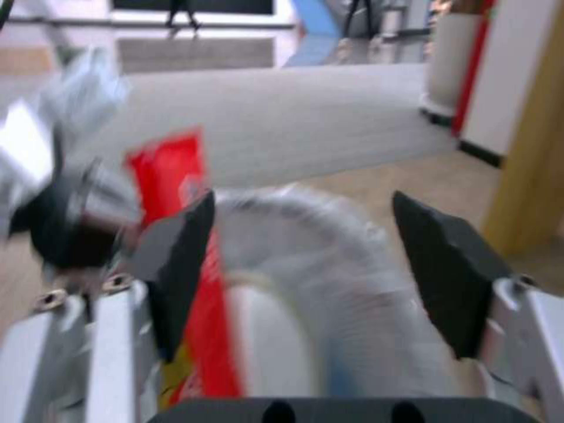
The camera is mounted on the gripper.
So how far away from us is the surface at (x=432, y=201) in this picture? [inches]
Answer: Roughly 40.1 in
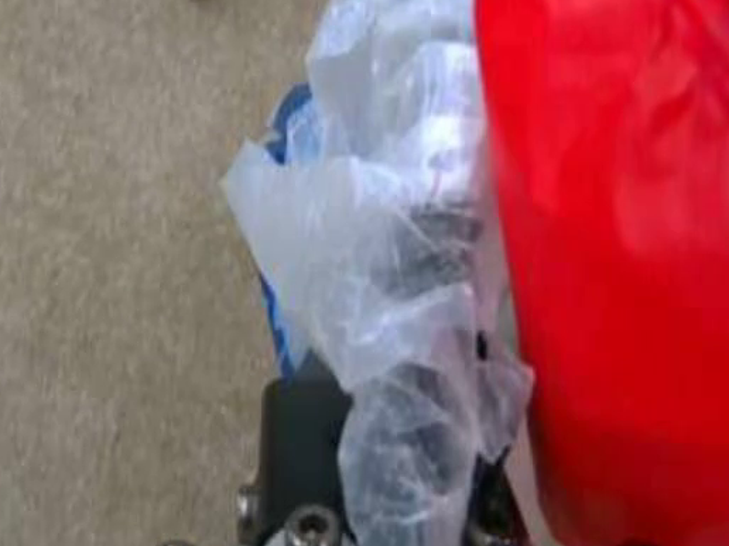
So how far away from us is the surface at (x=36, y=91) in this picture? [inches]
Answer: Roughly 20.0 in
